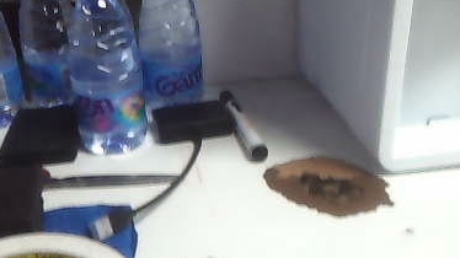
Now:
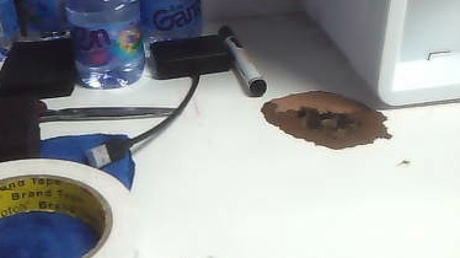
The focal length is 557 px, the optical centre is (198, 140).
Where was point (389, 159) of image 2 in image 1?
[392, 227]
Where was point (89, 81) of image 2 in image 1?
[92, 147]
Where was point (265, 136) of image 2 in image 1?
[267, 203]
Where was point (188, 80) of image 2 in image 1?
[190, 145]
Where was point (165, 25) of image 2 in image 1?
[167, 90]
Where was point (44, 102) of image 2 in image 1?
[48, 170]
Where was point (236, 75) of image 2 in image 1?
[238, 139]
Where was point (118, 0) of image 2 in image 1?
[122, 70]
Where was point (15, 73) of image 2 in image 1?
[19, 140]
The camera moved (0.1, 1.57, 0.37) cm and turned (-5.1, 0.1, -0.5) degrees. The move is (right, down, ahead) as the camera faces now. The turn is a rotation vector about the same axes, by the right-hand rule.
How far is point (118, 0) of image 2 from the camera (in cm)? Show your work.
Match in image 1: (122, 70)
Lens distortion: small
With the camera's turn undone = (122, 70) rotated by (5.1, -0.1, 0.5) degrees = (121, 18)
Shift in y = 18 - 0 = 18 px
Pixels from centre = 18 - 140 = -122 px
Depth = (focal length * move down - pixels from centre * move ahead) / shift = (557 * 1.57 - (-122) * 0.37) / 18 = (874.49 - (-45.14)) / 18 = 919.63 / 18 = 51.1 cm
